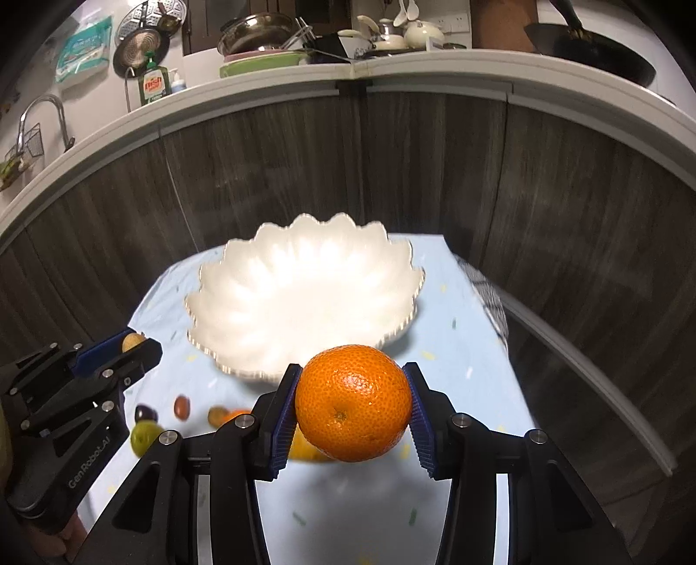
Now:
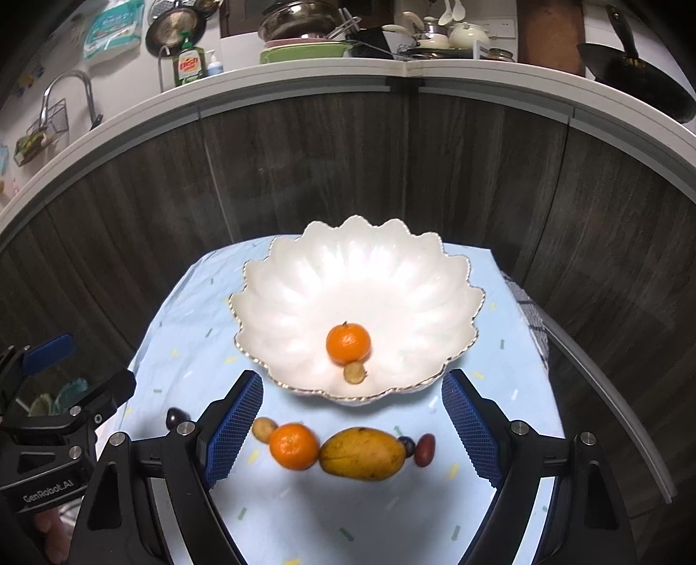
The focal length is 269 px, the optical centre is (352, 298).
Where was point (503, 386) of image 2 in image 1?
[457, 365]
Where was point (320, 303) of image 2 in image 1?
[273, 298]
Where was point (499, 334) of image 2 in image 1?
[451, 313]
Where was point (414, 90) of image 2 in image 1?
[363, 90]
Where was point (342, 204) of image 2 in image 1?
[300, 206]
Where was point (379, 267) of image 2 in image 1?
[329, 260]
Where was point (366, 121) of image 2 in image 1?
[318, 124]
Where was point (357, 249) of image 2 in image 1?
[307, 245]
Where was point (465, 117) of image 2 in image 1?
[410, 110]
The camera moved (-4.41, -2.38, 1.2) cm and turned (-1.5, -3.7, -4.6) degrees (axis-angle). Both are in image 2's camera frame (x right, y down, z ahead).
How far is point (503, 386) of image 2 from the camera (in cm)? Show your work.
Same point in image 1: (457, 365)
Lens distortion: too large to triangulate
Depth by eye ≈ 25.6 cm
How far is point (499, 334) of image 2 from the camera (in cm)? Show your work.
Same point in image 1: (451, 313)
Lens distortion: too large to triangulate
Depth by eye ≈ 30.8 cm
